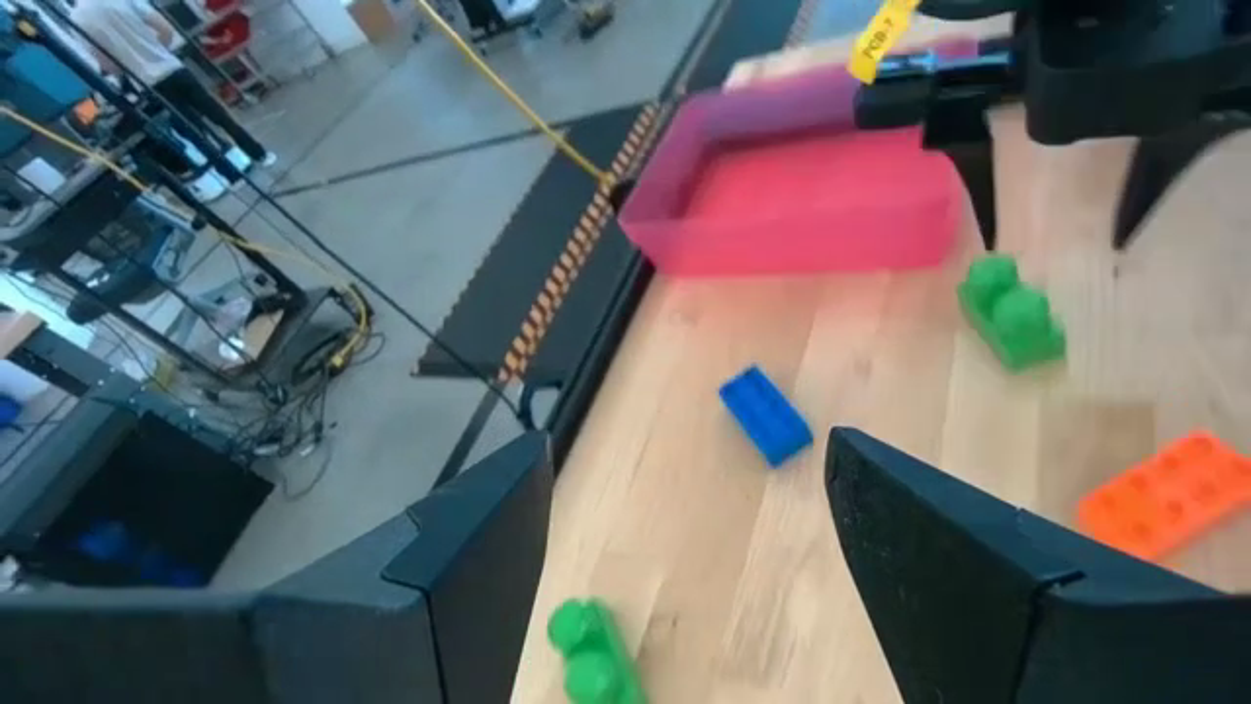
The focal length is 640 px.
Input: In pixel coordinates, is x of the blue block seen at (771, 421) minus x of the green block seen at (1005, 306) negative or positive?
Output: negative
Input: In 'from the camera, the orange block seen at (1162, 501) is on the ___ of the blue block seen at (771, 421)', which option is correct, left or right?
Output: right
